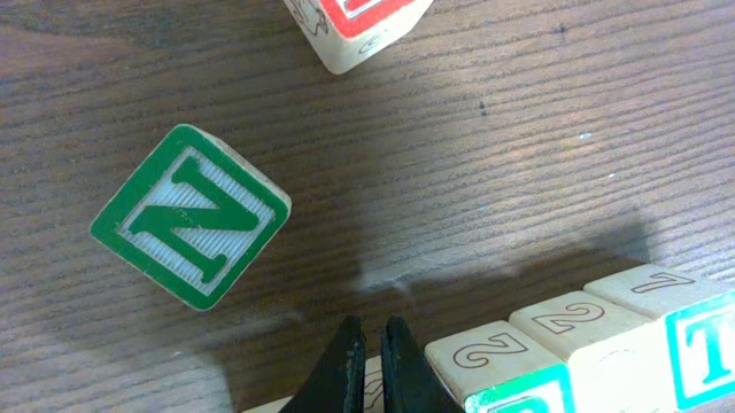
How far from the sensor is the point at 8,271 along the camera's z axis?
9.5cm

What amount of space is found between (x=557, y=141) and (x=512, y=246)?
0.124 feet

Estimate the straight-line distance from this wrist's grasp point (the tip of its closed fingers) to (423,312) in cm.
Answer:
3.0

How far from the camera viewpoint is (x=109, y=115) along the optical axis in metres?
0.10

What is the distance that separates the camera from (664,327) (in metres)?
0.10

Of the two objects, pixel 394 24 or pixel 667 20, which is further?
pixel 667 20

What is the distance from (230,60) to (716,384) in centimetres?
16.5

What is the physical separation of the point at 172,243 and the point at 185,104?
0.147ft

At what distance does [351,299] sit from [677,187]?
12.4cm

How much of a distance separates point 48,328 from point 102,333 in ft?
0.04

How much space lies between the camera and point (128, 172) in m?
0.10

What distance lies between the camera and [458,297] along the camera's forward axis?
0.12 m

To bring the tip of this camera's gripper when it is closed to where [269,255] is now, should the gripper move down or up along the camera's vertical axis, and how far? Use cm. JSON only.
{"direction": "up", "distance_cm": 2.0}

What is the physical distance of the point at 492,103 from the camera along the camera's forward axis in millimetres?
118

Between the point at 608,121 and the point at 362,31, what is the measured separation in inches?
3.78

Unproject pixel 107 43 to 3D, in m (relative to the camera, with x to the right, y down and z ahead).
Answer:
(-0.068, -0.043, 0.096)

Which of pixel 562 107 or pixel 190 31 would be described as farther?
pixel 562 107

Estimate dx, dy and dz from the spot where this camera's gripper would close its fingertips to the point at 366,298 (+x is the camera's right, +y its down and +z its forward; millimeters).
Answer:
(0, -5, 20)

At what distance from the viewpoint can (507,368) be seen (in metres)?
0.10

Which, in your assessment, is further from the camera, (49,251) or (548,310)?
(548,310)

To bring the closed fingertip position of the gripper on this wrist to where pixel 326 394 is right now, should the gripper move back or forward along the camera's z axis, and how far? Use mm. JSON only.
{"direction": "back", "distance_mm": 33}

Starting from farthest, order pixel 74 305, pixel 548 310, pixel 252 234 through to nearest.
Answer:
pixel 548 310, pixel 74 305, pixel 252 234

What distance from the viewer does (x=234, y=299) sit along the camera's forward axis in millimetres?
107

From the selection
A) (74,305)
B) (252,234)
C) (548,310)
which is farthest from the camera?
(548,310)

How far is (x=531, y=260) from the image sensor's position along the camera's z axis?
0.12 meters

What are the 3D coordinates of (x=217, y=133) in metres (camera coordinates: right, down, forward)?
(-0.042, -0.020, 0.103)

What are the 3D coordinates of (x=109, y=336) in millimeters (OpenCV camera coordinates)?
(-72, 36, 101)
